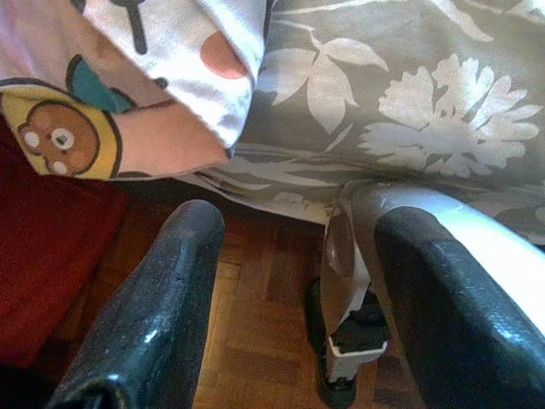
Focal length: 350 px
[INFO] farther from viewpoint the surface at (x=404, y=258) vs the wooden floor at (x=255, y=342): the wooden floor at (x=255, y=342)
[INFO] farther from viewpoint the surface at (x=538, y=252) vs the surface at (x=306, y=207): the surface at (x=306, y=207)
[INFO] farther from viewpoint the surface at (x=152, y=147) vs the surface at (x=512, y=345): the surface at (x=152, y=147)
